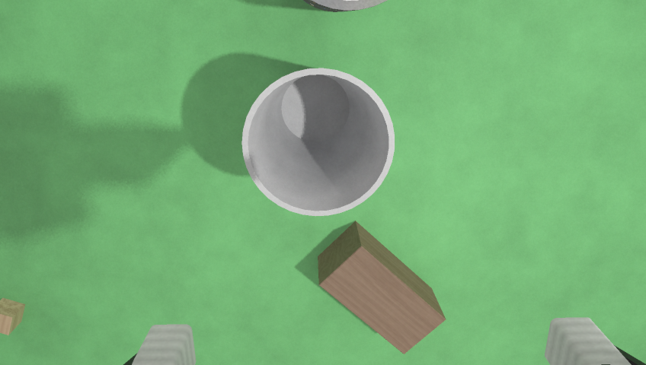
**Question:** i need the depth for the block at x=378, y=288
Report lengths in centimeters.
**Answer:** It's about 33.8 cm away.

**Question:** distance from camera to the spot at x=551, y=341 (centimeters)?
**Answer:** It's roughly 9.4 cm from the lens.

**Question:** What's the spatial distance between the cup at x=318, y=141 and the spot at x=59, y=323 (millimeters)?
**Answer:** 265 mm or so.

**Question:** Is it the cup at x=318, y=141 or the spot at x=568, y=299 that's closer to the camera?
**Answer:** the cup at x=318, y=141

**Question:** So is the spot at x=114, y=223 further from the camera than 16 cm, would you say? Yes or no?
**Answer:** Yes.

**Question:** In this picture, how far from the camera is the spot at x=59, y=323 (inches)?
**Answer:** 15.4 in or so.

